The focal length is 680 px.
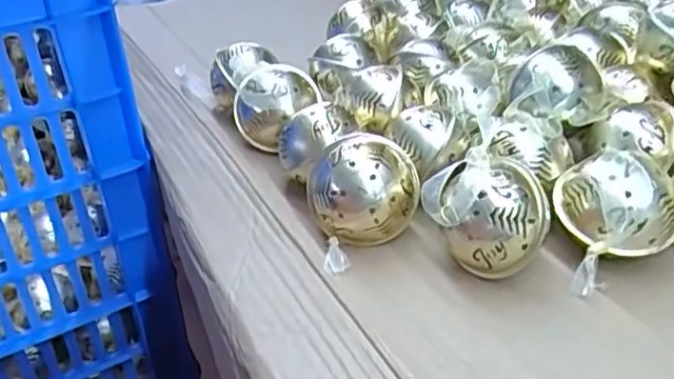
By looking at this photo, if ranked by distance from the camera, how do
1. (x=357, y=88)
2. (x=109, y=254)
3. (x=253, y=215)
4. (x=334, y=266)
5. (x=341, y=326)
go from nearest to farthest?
(x=341, y=326)
(x=334, y=266)
(x=253, y=215)
(x=357, y=88)
(x=109, y=254)

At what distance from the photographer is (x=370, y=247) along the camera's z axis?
396 mm

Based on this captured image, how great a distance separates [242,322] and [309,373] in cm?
5.1

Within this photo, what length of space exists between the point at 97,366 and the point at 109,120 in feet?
0.721

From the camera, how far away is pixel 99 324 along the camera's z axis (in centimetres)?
56.8

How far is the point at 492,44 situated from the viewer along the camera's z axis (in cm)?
51.0

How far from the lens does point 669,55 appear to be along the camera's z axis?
434mm

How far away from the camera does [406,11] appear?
577mm

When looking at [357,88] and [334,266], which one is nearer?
[334,266]

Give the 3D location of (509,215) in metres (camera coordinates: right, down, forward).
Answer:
(0.084, 0.013, 0.343)

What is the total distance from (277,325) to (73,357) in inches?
12.49

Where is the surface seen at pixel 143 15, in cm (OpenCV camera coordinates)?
(-26.2, -23.5, 89.8)

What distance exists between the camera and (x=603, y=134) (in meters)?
0.413

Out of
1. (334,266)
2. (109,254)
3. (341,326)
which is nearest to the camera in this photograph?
(341,326)

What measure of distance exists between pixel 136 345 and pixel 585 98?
41.7 centimetres

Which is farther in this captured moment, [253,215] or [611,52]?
[611,52]

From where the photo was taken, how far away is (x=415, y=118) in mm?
409

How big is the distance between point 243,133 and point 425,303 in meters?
0.197

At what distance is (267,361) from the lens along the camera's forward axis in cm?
32.8

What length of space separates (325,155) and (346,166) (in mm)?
23

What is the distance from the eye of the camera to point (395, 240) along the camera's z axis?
1.307 feet

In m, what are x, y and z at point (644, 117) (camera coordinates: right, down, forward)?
(0.174, -0.041, 0.401)
